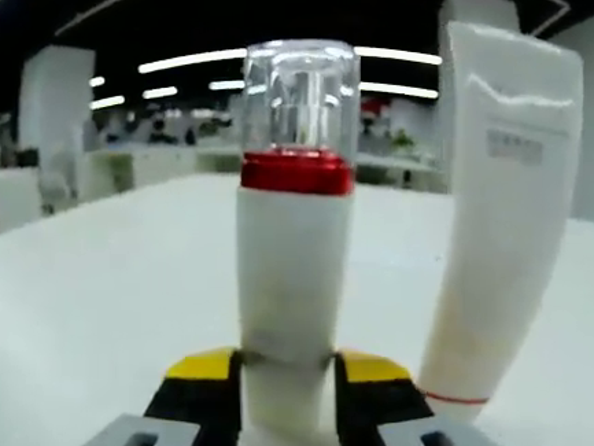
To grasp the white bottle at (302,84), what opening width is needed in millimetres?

38 millimetres

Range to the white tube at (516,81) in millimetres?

70 millimetres

